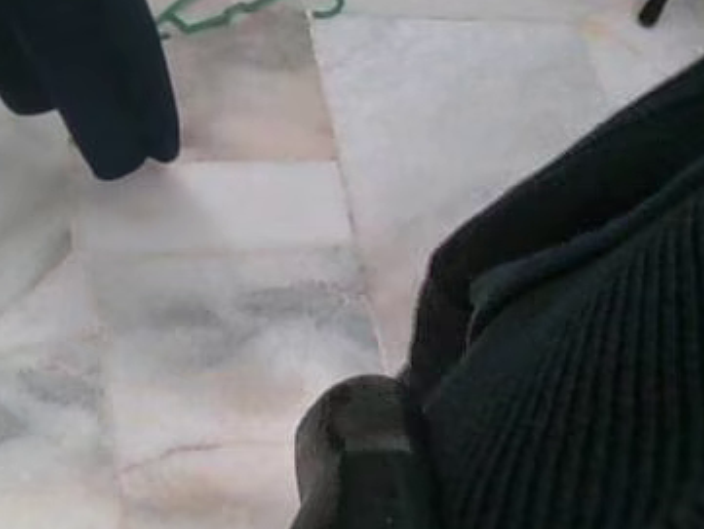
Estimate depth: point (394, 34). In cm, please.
Around 102.7 centimeters.
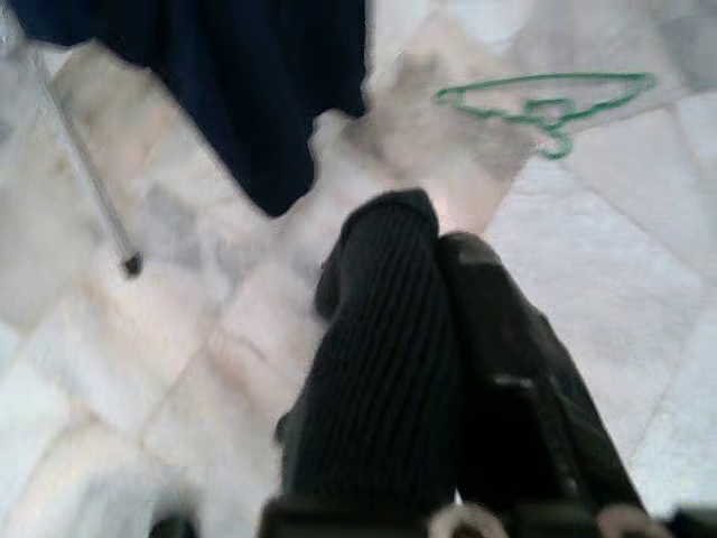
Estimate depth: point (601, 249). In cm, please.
Around 71.3 centimeters.
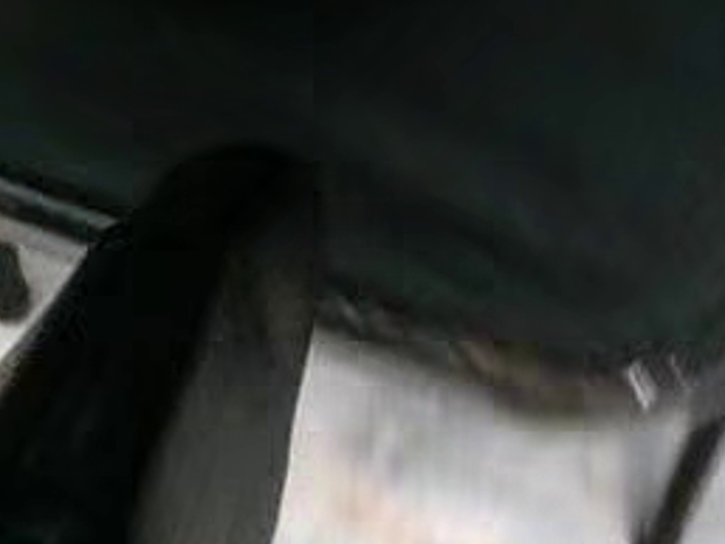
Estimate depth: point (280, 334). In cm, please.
Around 9.0 centimeters.
